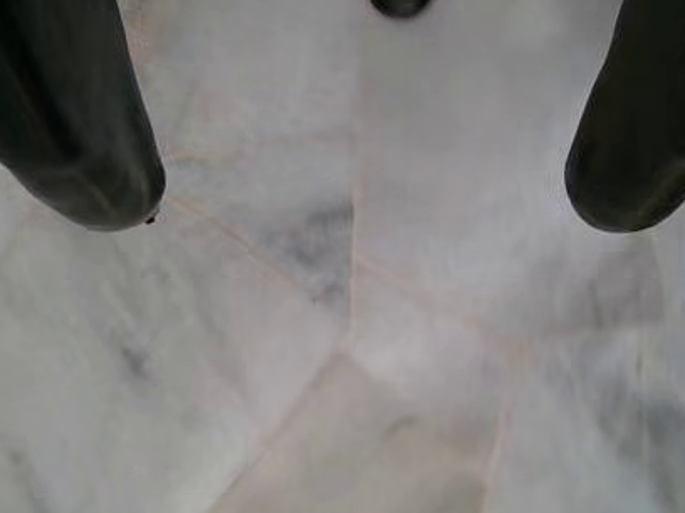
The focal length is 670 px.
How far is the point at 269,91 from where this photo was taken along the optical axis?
0.623 m

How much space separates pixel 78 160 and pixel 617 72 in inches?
2.70

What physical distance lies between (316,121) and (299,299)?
0.175m

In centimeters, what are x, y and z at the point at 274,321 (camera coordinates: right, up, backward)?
(-6.8, -6.5, -66.6)

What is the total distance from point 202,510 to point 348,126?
1.400 feet

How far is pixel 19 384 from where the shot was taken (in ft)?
2.190

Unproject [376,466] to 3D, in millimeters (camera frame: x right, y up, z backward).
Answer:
(36, -223, -702)

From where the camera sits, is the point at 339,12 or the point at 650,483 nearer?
the point at 339,12

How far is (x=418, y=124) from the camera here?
2.079 feet

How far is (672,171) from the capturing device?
78 millimetres

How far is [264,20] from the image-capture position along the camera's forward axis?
610 millimetres

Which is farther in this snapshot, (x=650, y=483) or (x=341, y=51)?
(x=650, y=483)

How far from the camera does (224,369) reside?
0.674 meters

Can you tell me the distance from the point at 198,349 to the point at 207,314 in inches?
1.48

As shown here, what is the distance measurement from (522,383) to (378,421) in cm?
15.7

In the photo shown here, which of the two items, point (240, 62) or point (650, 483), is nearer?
point (240, 62)

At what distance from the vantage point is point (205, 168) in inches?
24.98

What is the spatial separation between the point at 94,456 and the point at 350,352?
283 millimetres

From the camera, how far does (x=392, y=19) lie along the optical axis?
61.3cm

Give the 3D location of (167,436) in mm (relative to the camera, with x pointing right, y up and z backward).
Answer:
(-180, -186, -685)

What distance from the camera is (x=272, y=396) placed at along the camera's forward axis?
2.236ft
